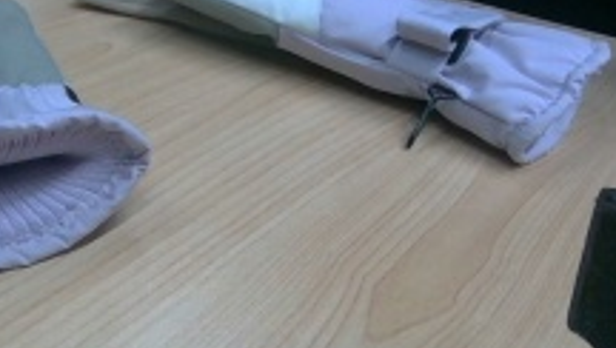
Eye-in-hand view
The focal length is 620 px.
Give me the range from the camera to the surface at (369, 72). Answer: 305 millimeters
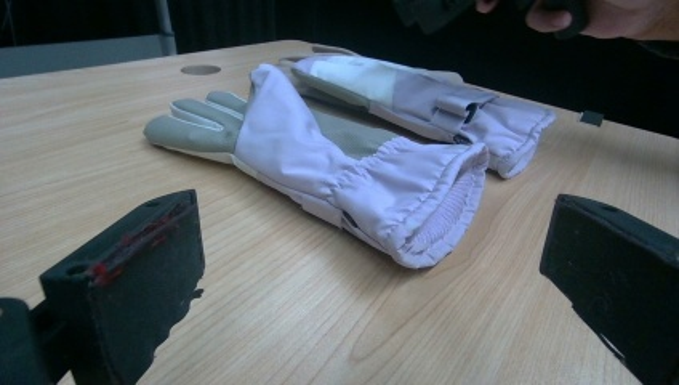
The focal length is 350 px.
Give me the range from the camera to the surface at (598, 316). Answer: 72 millimeters
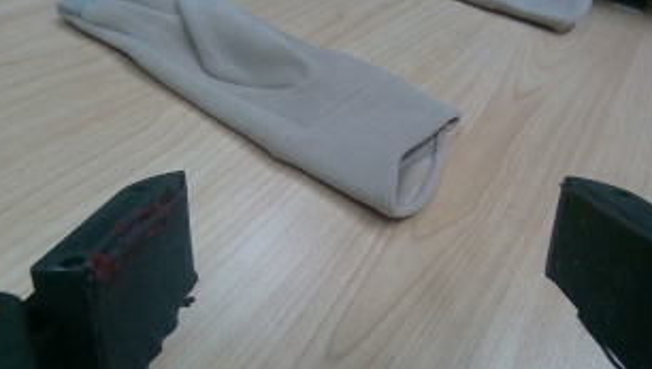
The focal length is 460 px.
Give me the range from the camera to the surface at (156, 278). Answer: 81 millimeters
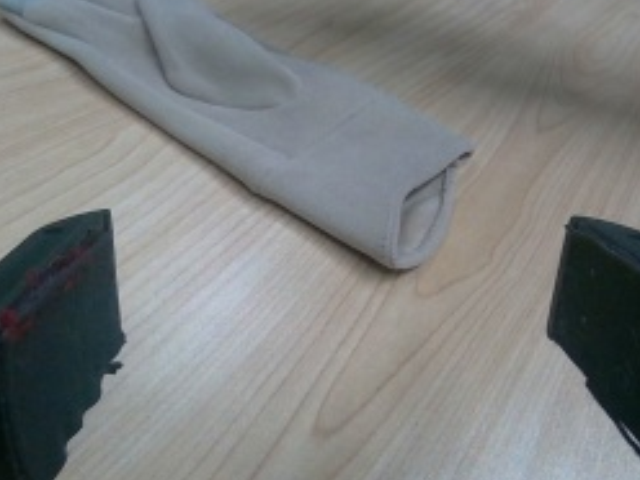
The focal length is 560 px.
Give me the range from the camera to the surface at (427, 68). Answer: 291 millimeters
